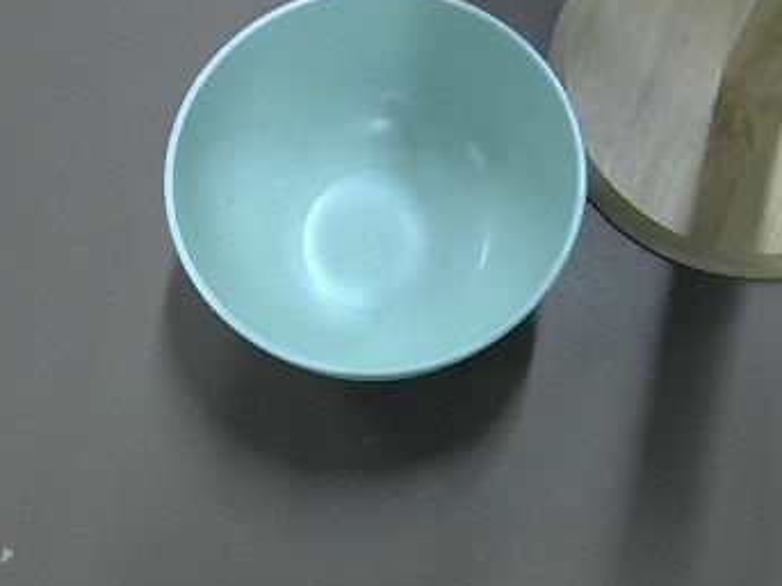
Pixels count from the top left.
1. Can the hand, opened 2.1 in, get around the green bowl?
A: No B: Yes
A
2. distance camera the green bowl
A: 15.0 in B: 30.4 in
A
